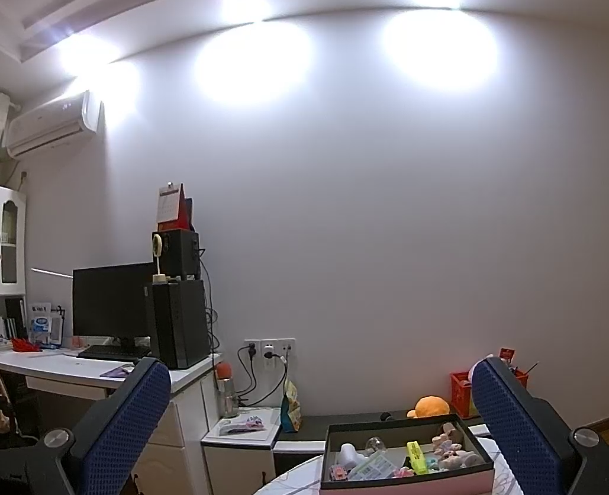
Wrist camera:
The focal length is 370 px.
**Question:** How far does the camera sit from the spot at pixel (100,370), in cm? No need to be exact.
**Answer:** Around 134 centimeters.

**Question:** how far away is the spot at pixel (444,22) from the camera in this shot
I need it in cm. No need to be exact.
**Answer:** It's about 173 centimeters away.

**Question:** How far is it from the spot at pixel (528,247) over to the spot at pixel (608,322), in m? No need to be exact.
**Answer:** Approximately 0.71 meters.

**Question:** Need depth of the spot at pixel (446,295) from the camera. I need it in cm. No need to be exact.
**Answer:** Roughly 161 centimeters from the viewpoint.

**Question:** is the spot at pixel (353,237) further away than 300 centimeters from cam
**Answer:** no

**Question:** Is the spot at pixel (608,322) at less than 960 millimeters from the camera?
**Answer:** no

